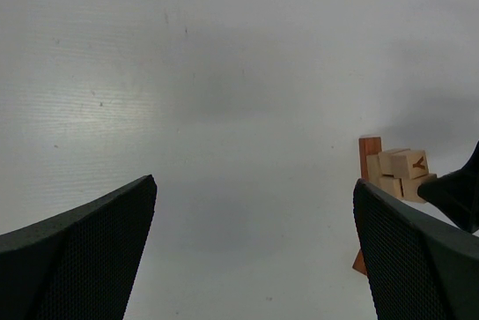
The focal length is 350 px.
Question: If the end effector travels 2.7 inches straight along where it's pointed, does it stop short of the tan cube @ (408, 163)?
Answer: Yes.

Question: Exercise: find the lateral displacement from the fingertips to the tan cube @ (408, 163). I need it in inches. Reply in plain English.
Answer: The sideways correction needed to align the end effector with the tan cube @ (408, 163) is 6.9 inches to the right.

